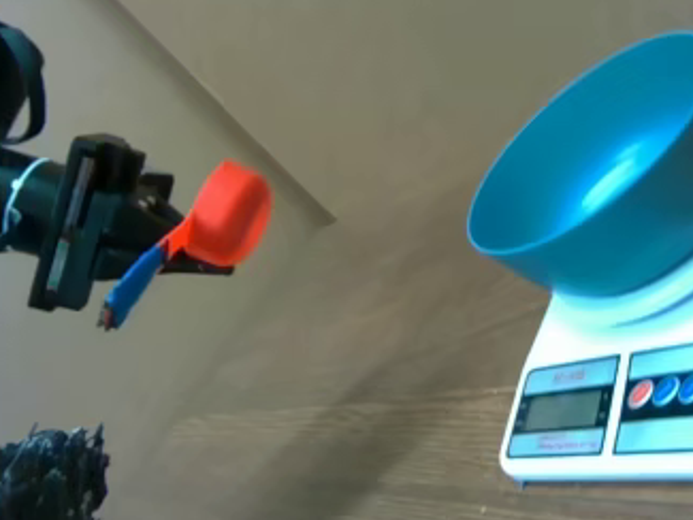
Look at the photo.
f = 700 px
[request] Suppose the blue bowl at [566, 175] gets nudged to the right in the picture; would it end up more centred?
[reply] no
[request] Suppose a half-photo thumbnail must exclude the blue bowl at [566, 175]. Which half, left or right, should it show?
[reply] left
